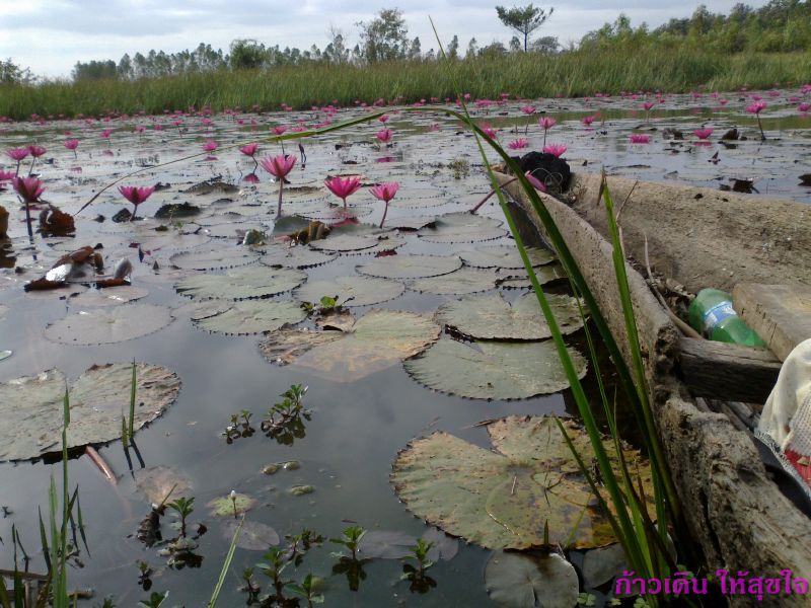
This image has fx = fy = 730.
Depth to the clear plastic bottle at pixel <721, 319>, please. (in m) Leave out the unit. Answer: 1.48
